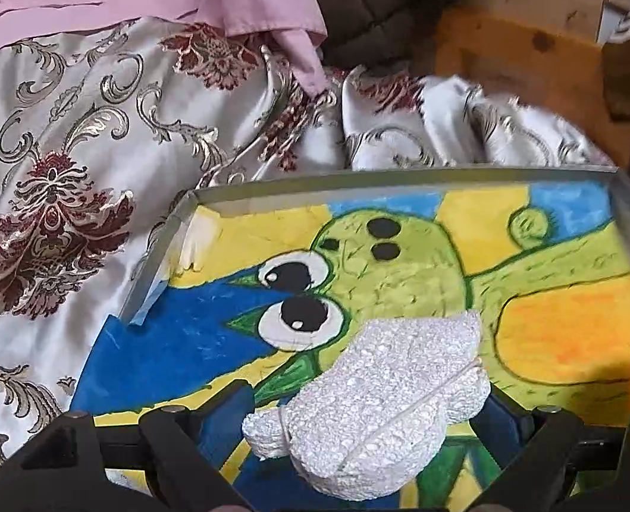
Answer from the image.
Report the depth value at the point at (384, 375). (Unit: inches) The point at (384, 375) sits about 5.3 inches away.
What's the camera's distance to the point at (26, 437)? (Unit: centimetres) It's roughly 22.2 centimetres from the lens.
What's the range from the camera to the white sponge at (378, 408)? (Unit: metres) Depth: 0.122 metres.
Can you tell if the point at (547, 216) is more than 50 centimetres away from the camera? No.
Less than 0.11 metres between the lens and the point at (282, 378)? No.
